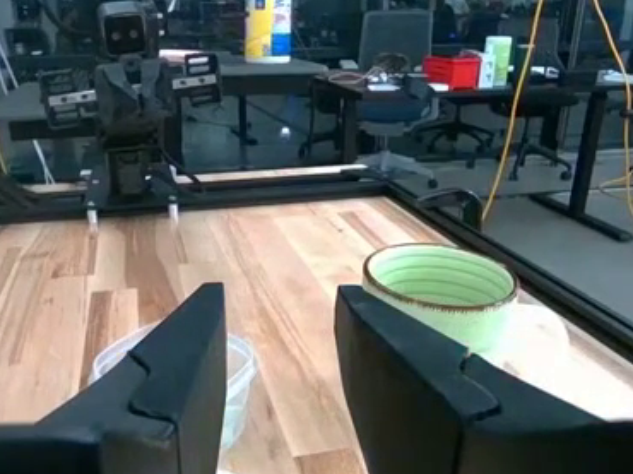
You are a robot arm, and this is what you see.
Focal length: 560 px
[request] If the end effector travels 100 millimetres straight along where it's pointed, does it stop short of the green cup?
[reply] yep
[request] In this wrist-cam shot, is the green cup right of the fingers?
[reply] yep
